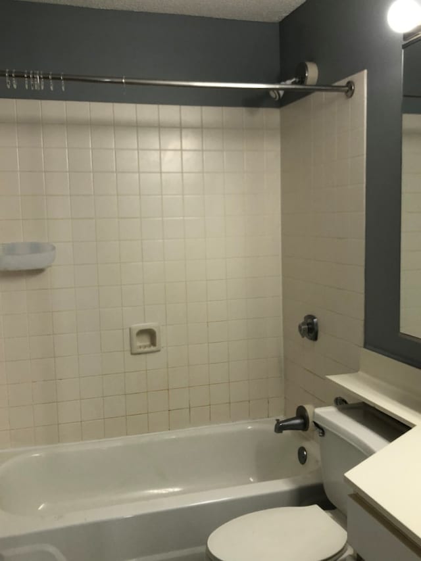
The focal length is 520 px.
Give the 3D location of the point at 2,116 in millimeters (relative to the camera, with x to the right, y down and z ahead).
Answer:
(-898, -712, 2250)

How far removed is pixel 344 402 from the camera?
2.02 m

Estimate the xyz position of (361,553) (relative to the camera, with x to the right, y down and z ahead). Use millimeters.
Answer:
(344, 621, 1184)

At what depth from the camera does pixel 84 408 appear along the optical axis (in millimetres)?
2465

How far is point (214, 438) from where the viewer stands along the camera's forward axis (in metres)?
2.57

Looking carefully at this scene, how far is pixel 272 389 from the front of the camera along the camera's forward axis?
2727mm

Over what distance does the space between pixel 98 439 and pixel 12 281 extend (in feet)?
2.79

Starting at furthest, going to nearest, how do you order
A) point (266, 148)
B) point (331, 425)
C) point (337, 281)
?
1. point (266, 148)
2. point (337, 281)
3. point (331, 425)

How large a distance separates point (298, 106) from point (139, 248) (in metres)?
0.99

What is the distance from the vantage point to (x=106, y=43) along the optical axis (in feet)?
7.63

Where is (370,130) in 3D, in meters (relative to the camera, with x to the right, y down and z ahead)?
(0.58, -0.54, 1.88)

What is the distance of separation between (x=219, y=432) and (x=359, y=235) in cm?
122

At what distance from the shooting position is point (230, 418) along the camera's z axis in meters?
2.67

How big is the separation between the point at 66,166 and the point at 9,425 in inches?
47.5

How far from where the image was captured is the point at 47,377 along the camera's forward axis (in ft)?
7.88

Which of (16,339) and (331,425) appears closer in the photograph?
(331,425)

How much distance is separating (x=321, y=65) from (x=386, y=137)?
58 centimetres

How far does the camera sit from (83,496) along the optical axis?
2.38 m

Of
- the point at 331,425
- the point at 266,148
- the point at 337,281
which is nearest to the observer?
the point at 331,425

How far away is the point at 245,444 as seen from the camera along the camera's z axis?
2.59 meters

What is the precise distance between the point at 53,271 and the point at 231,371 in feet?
3.30

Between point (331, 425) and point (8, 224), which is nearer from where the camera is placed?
point (331, 425)
